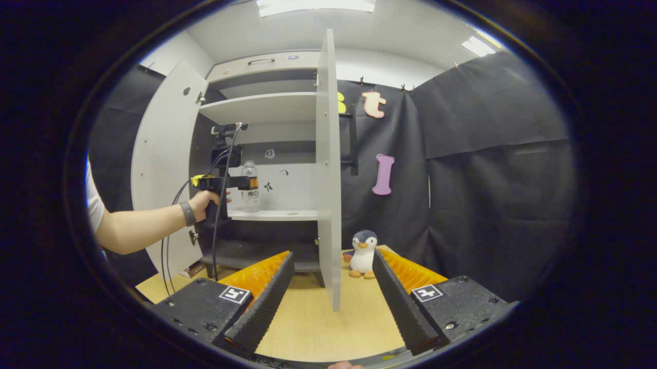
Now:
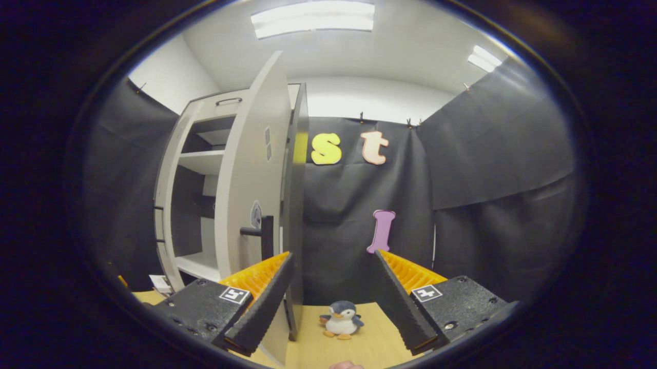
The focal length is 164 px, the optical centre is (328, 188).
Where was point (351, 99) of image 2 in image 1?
[352, 66]
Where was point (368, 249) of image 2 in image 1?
[374, 189]
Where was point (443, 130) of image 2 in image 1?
[434, 95]
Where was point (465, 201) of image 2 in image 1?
[453, 150]
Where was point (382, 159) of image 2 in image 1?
[381, 114]
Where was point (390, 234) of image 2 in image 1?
[391, 177]
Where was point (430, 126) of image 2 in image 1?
[422, 92]
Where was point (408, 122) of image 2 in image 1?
[403, 87]
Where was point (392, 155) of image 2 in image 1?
[390, 111]
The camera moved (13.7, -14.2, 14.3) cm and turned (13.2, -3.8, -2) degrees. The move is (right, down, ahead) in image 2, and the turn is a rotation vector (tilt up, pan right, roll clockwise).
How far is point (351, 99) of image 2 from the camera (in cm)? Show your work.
Match in image 1: (352, 66)
Lens distortion: too large to triangulate
Estimated depth ≈ 122.7 cm
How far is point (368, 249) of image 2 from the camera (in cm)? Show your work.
Match in image 1: (374, 189)
Lens distortion: too large to triangulate
Estimated depth ≈ 90.0 cm
